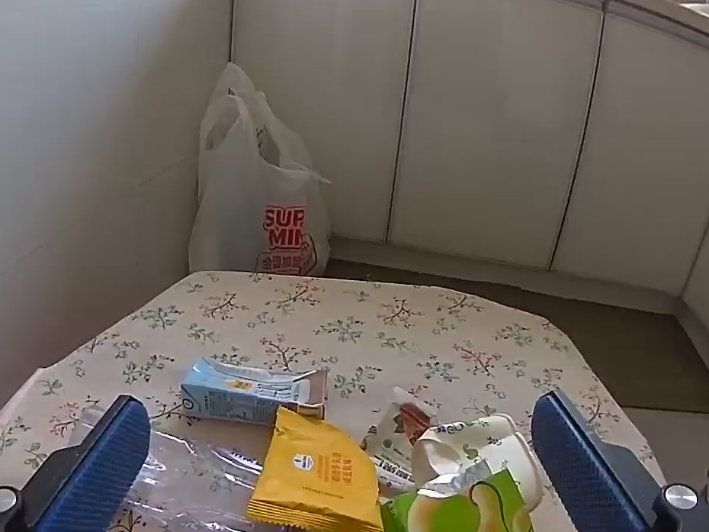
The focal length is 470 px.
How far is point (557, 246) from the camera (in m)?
1.016
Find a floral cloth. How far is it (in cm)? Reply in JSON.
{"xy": [471, 355], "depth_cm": 47.6}
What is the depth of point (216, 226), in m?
0.889
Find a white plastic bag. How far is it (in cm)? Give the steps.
Pixel: (264, 217)
Endpoints: (199, 166), (313, 170)
Size in the image = √((313 − 199)² + (170 − 166)²) = 114 px
Real size ≈ 22.4 cm
Distance from the camera = focal length × real size / size in the image = 470 × 22.4 / 114 = 92.4 cm
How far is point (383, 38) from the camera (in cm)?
88.0
